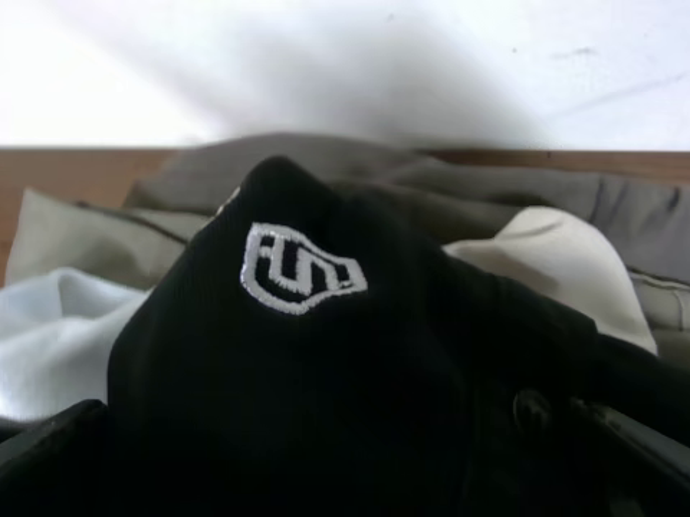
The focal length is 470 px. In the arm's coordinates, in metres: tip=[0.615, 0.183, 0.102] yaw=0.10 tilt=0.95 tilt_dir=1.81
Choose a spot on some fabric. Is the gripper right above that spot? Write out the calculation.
Fabric: pixel (680, 230)
Going straight down, the gripper lands at: (383, 463)
Error right in the image ≈ 0.103 m
Error up in the image ≈ 0.062 m
Image right, in the arm's axes = (cos(yaw), sin(yaw)) = (cos(0.10), sin(0.10)) = (0.995, 0.100)
Image up, in the arm's axes = (-sin(yaw), cos(yaw)) = (-0.100, 0.995)
Move = error right × image right + error up × image up = 0.103 × (0.995, 0.100) + 0.062 × (-0.100, 0.995) = (0.096, 0.072) m
Goal = tip + move = (0.615, 0.183) + (0.096, 0.072) = (0.711, 0.255) m
Distance to move = √(0.096² + 0.072²) = 0.120 m
Lined up (within 0.02 m)? 0.120 ≥ 0.02, so no
